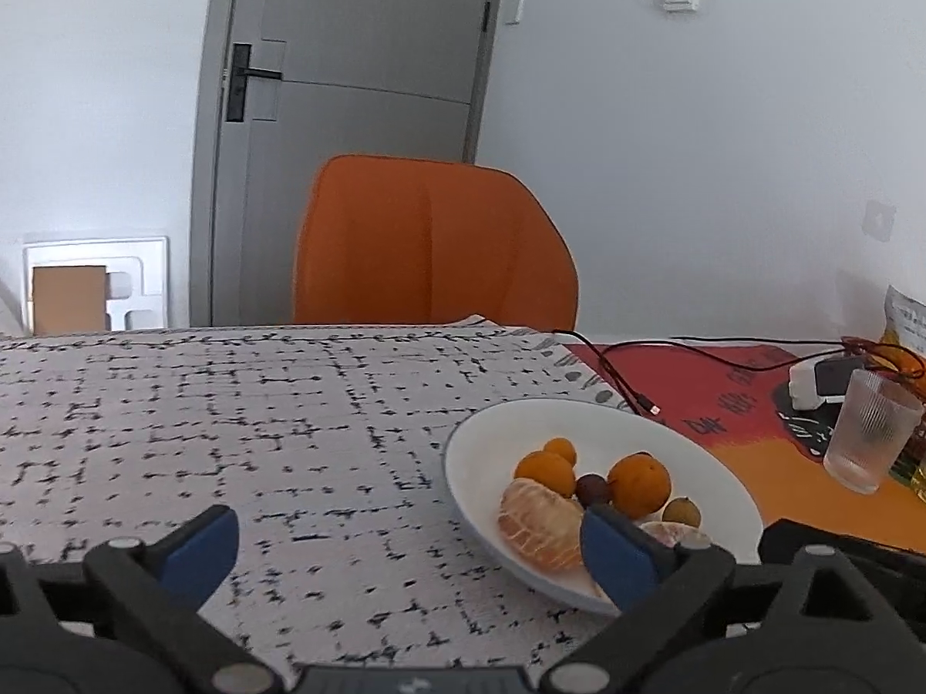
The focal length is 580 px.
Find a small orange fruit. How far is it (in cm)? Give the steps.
Position in the image: (553, 471)
Edges: (521, 460), (575, 481)
Apparent span = sqrt((575 - 521)**2 + (481 - 460)**2) = 58 px
Actual span ~ 3.5 cm
Depth = focal length * actual span / apparent span = 580 * 3.5 / 58 = 35.0 cm
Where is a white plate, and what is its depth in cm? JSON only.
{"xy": [488, 444], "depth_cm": 36.4}
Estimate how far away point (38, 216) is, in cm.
136.7
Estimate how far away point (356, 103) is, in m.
1.56
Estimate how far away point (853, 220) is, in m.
0.66
